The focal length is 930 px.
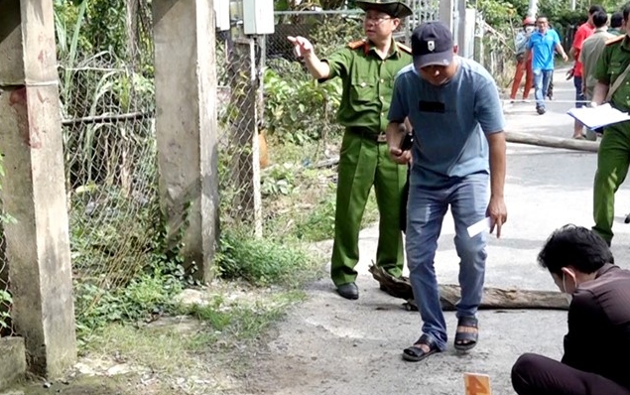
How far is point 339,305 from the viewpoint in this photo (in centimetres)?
611

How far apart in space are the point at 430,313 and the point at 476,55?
52.5ft

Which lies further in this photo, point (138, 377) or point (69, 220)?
point (69, 220)

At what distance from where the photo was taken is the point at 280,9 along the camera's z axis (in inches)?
726

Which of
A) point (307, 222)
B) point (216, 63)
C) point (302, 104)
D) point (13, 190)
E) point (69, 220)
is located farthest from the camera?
point (302, 104)

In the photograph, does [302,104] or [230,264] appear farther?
[302,104]

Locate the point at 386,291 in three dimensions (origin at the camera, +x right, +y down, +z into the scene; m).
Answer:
(0.48, 0.63, 6.33)

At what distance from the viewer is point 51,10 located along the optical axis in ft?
14.7

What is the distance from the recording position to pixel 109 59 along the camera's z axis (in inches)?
307

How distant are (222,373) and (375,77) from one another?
2.25 meters

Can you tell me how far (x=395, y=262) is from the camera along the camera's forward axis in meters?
6.36

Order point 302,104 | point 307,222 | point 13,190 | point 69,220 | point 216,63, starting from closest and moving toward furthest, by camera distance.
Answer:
1. point 13,190
2. point 69,220
3. point 216,63
4. point 307,222
5. point 302,104

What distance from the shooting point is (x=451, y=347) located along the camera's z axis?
5.24 meters

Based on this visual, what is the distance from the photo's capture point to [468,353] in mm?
5157

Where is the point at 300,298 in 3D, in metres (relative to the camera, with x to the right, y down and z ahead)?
(-0.10, 0.67, 6.17)

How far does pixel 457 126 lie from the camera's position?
5.00m

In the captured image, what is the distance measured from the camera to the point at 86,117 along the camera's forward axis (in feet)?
18.0

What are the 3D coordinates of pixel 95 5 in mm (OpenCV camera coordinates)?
(-2173, -1903, 9233)

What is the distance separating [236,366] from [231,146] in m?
2.39

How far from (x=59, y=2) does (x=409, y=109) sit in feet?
6.46

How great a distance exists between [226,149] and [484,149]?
2344mm

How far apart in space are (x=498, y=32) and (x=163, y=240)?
68.9ft

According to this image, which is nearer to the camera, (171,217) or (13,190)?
(13,190)
